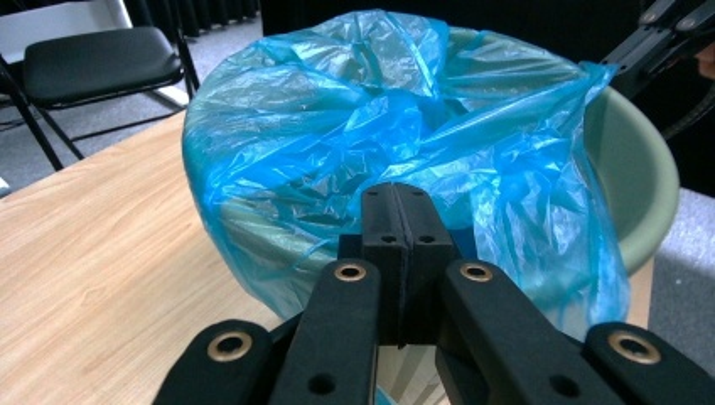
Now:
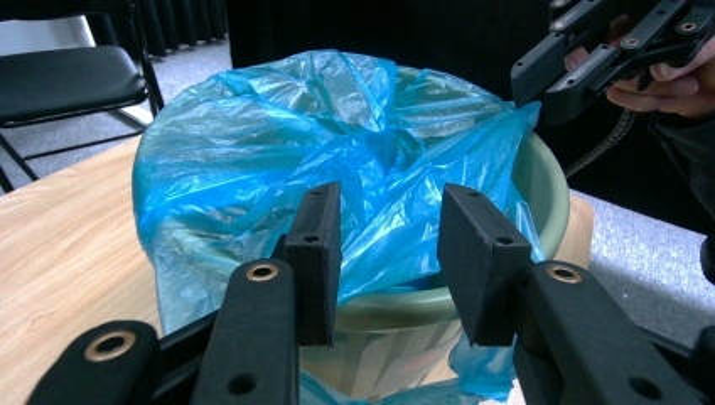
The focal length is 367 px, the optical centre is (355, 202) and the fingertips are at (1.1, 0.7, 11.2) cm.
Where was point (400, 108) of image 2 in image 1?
[451, 78]
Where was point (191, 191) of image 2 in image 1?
[254, 161]
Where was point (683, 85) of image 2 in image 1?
out of view
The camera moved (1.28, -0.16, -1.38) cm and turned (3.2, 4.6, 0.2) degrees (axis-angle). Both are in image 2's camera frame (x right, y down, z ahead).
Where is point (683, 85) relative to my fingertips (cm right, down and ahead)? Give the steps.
Match in image 1: out of view, so can't triangulate
Depth by eye ≈ 23.4 cm
Right of the camera ≈ 21.1 cm
Down from the camera ≈ -7.5 cm
Offset = (right, down, depth) − fingertips = (21.1, -7.5, 23.4) − (1.1, 0.7, 11.2) = (20.0, -8.2, 12.2) cm
Between the fingers? no
